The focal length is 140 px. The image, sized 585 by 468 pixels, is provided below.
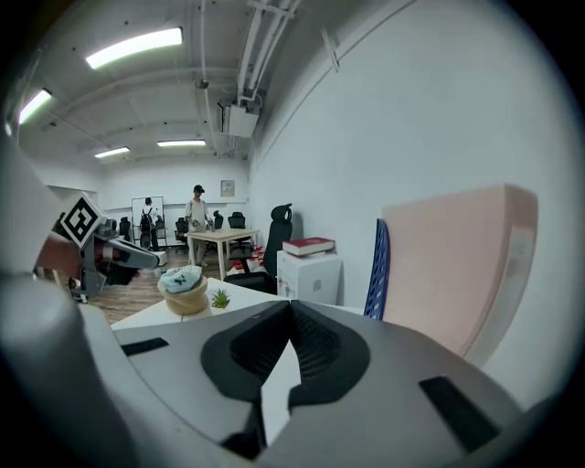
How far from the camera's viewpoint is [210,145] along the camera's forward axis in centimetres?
394.8

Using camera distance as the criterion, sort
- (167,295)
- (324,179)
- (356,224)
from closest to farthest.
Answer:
(167,295)
(356,224)
(324,179)

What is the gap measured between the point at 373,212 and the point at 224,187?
545.3 centimetres

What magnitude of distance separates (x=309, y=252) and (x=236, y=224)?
4060mm

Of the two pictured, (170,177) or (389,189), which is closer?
(389,189)

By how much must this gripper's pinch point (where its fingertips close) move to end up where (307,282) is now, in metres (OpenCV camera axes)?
(0.099, 0.218, 0.588)

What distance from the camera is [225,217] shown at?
5.102 metres

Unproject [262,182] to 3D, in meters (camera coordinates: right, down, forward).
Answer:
(-0.544, -0.982, 2.673)

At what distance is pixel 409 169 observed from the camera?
1.284 feet

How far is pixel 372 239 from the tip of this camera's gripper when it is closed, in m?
0.613

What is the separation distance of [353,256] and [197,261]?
3477 mm

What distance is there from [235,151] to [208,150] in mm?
1017

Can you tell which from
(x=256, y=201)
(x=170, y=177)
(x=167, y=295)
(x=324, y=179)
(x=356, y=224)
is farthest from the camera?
(x=170, y=177)

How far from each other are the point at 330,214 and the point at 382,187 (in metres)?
0.383

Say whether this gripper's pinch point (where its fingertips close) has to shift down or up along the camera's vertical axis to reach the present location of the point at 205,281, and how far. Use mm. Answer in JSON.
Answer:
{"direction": "down", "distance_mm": 124}

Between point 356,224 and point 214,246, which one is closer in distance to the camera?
point 356,224

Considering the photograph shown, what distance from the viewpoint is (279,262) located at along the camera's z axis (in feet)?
2.947

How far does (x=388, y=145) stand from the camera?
456mm

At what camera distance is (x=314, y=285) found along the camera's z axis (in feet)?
2.355

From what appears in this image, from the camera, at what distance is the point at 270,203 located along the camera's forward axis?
7.355 ft

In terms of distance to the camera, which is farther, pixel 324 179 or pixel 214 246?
pixel 214 246

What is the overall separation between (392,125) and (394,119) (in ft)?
0.100

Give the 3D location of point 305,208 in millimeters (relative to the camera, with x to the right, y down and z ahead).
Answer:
(134, -189, 1157)

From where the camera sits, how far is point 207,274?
269.0 centimetres

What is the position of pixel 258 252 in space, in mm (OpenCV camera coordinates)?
(-526, 360, 2258)

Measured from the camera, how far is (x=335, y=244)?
2.748 feet

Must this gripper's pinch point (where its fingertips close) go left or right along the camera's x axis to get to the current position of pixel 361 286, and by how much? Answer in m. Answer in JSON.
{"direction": "right", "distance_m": 0.376}
